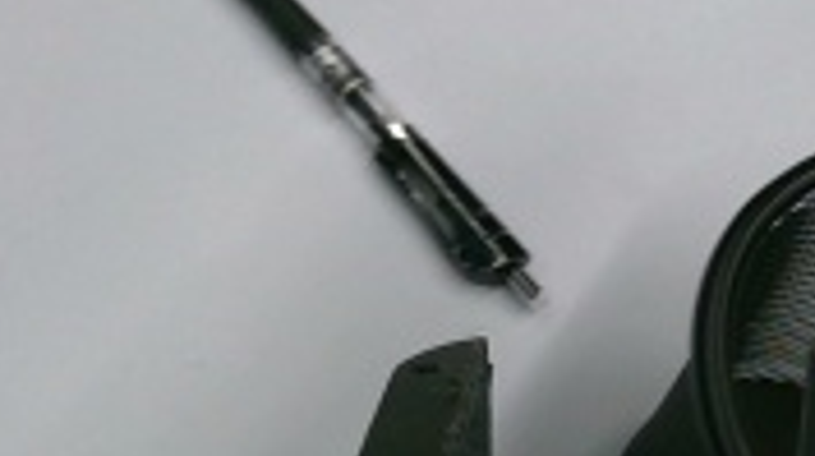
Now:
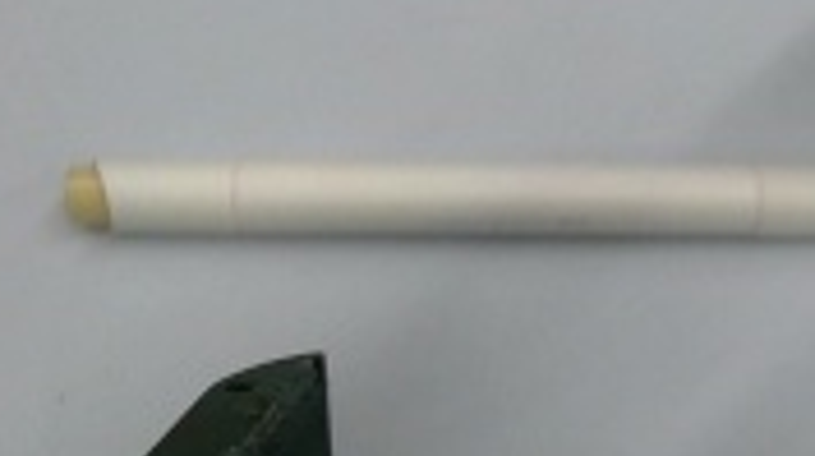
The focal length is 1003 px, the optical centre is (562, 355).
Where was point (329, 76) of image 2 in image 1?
out of view
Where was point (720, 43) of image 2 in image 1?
out of view
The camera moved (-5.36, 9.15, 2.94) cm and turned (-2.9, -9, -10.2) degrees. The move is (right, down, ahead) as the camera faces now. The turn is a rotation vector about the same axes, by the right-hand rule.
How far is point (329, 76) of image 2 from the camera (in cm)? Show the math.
Match in image 1: out of view, so can't triangulate
Depth ≈ 19.3 cm
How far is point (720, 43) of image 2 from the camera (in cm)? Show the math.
Match in image 1: out of view, so can't triangulate
Depth ≈ 20.2 cm
